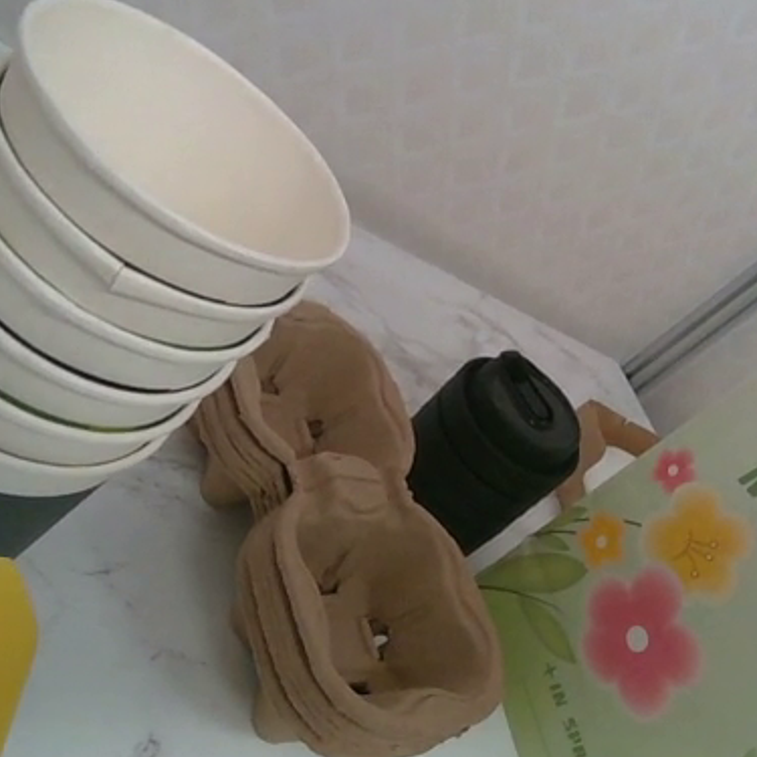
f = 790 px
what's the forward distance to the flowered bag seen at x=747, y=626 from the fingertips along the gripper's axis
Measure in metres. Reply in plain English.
Along the tool axis, the flowered bag seen at x=747, y=626 sits beyond the tool tip by 0.175 m.
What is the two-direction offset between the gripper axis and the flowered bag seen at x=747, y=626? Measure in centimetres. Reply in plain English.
To line the gripper up with the flowered bag seen at x=747, y=626 in its own frame, it should move 13.8 cm right and 19.7 cm down.
